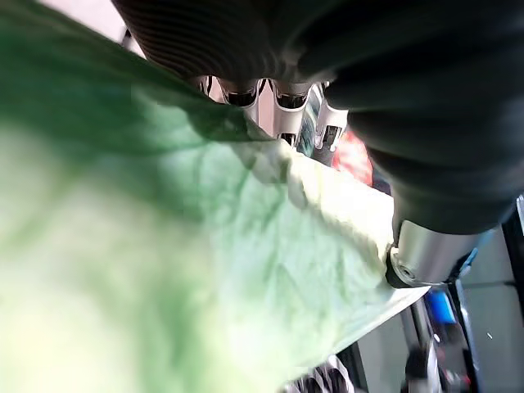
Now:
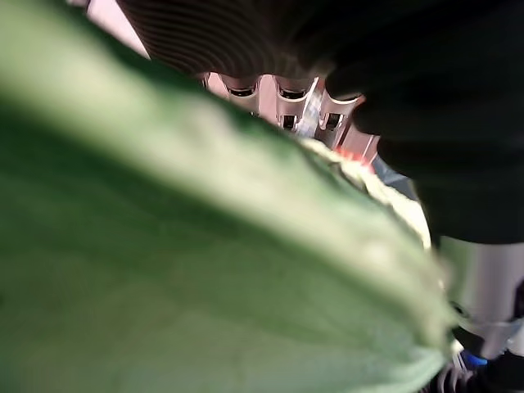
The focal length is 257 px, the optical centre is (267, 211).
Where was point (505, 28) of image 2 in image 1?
on the gripper
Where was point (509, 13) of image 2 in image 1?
on the gripper
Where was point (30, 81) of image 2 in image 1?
out of view
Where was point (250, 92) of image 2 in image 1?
on the gripper
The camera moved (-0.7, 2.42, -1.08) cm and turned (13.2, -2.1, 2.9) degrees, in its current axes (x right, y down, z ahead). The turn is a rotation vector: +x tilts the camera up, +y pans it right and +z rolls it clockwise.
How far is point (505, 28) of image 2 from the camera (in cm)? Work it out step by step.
In image 1: it moves with the camera, so can't triangulate
Estimated depth ≈ 3.9 cm
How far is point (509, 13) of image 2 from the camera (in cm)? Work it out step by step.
In image 1: it moves with the camera, so can't triangulate
Estimated depth ≈ 3.9 cm
